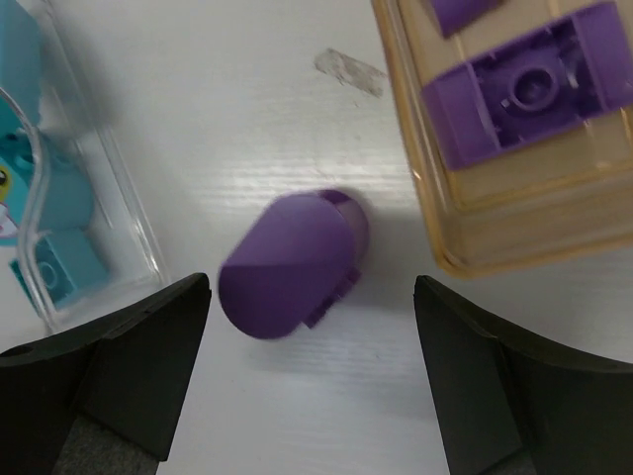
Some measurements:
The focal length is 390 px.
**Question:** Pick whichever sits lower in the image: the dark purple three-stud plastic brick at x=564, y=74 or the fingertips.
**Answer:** the fingertips

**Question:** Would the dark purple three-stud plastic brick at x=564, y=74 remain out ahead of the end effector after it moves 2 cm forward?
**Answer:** yes

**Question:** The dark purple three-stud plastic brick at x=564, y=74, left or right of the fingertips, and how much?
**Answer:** right 7.8 cm

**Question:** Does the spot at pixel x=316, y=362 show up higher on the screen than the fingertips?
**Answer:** no

